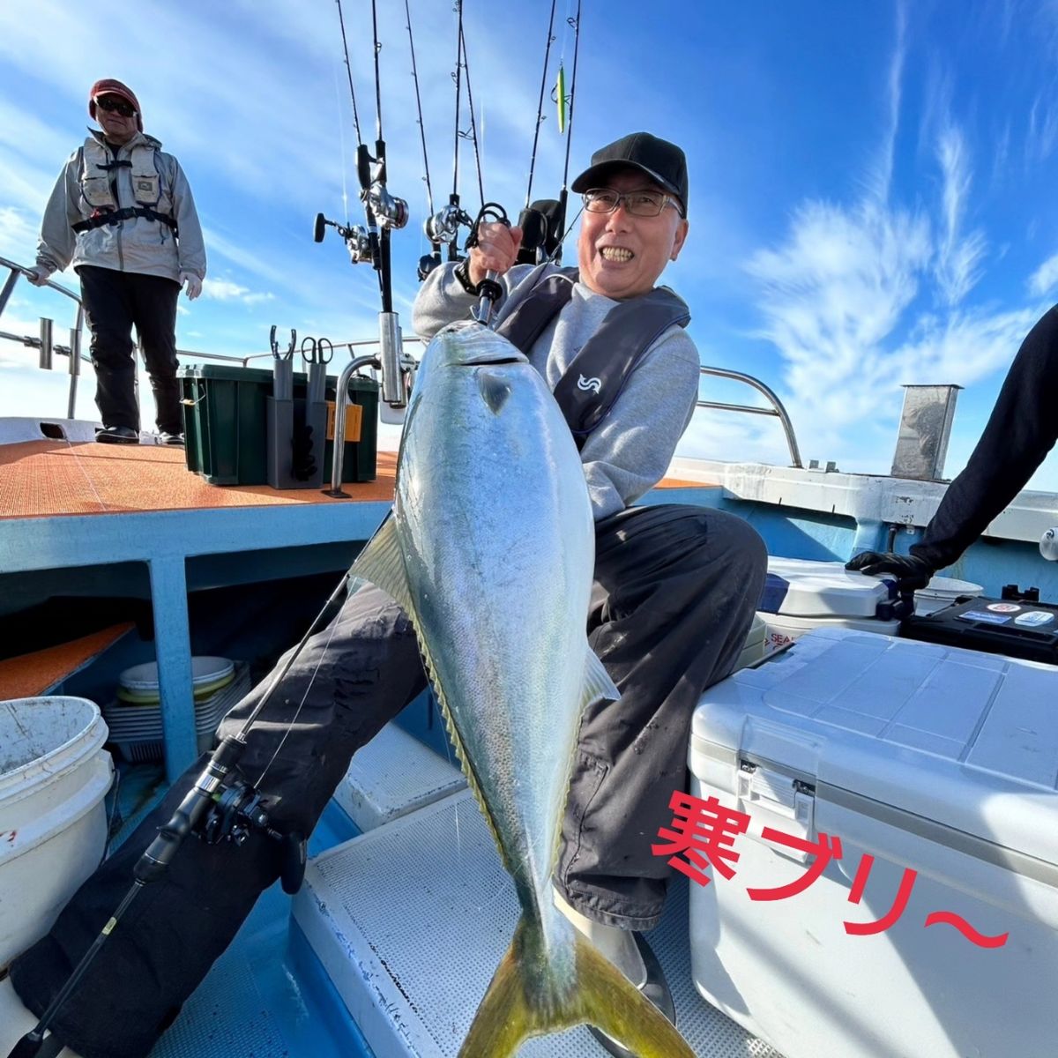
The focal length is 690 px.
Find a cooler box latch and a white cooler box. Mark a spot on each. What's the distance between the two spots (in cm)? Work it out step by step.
Cooler box latch: at (778, 806), depth ≈ 75.5 cm
White cooler box: at (823, 599), depth ≈ 136.7 cm
Offset across the image ≈ 35.1 cm
Depth offset = 136.7 − 75.5 = 61.2 cm
Straight-line distance = √(offset across the image² + depth offset²) = √(35.1² + 61.2²) = 70.6 cm
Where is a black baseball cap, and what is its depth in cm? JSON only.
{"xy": [640, 160], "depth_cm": 108.1}
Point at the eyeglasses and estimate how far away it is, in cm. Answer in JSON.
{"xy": [629, 201], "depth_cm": 113.0}
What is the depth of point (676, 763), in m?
0.867
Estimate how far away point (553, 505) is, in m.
0.728
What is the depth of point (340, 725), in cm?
98.3
